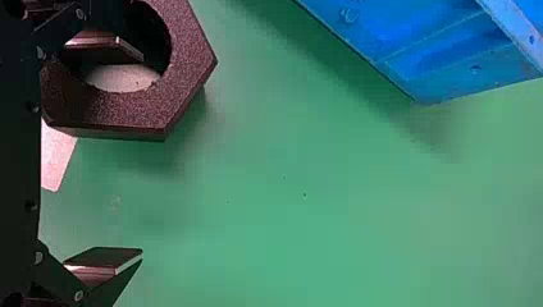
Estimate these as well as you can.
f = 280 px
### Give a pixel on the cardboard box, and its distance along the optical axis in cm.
I don't see any cardboard box in this image.

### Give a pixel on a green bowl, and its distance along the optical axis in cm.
I don't see a green bowl.

### Please tell me the depth of the point at <439, 211> as seen from the camera. Report lengths in cm. Answer in a sentence.
It's about 28.5 cm away.

### Depth estimate for the point at <124, 207>, please. Report lengths in cm. Answer in a sentence.
Its depth is about 17.2 cm.

### Point to the nut.
<128, 118>

